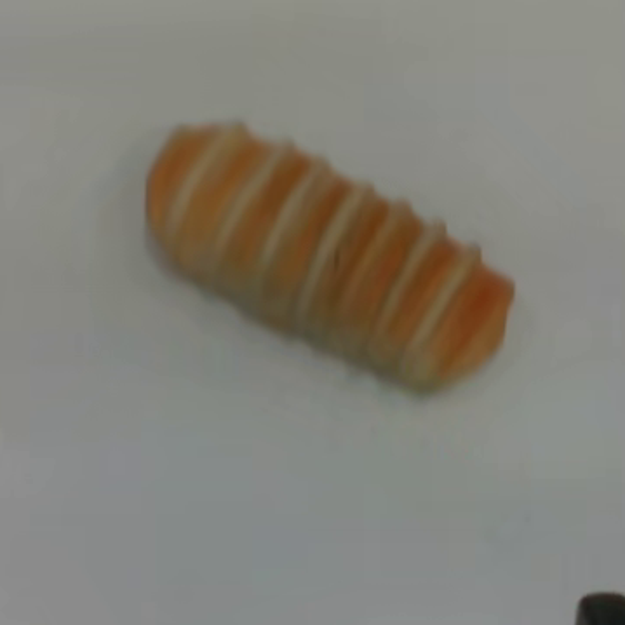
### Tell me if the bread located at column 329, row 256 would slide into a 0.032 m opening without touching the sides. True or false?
false

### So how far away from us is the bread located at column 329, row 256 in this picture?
The bread located at column 329, row 256 sits about 35.6 cm away.

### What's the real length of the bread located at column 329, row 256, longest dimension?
Around 13.4 cm long.

